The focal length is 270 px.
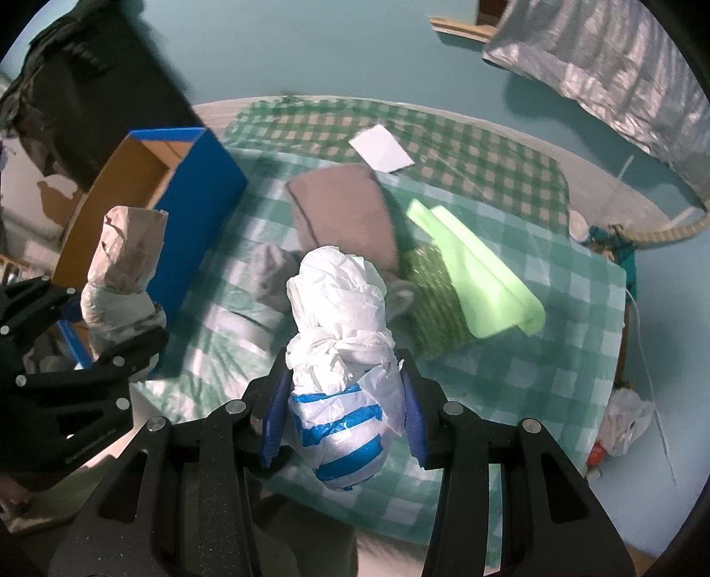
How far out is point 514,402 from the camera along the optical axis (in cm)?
22.2

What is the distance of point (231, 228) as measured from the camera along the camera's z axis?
0.321 m

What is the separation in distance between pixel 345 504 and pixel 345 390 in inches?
9.11

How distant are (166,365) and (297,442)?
290 mm

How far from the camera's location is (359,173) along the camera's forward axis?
289 millimetres

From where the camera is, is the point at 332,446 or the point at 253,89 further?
the point at 253,89

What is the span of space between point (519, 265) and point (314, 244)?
22.3 cm

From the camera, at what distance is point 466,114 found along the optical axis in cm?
64.2

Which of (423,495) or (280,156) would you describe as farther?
(280,156)

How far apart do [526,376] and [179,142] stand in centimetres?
50.1

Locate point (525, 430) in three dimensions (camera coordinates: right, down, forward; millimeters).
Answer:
(54, 42, 60)

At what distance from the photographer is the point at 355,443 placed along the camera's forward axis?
79mm

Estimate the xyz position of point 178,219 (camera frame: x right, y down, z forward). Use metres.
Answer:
(-0.180, -0.073, 0.251)

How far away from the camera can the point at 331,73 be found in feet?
2.122

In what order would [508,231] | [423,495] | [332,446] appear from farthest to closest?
[508,231] → [423,495] → [332,446]

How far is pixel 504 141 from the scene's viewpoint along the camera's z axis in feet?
2.087

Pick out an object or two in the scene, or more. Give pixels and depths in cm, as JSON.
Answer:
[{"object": "green roll", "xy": [439, 302], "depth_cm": 24.8}]

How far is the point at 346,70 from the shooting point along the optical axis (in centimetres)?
62.5
